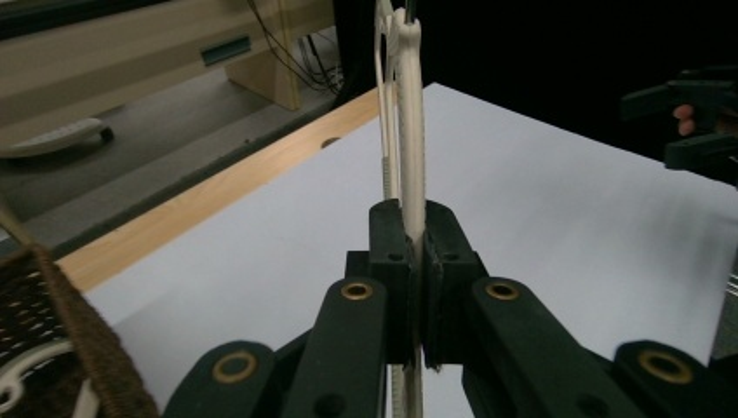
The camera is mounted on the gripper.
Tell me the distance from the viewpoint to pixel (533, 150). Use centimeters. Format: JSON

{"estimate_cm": 56.2}

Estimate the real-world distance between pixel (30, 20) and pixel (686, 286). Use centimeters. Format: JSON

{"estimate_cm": 120.4}

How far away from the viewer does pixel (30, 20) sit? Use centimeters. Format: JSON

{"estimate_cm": 78.4}

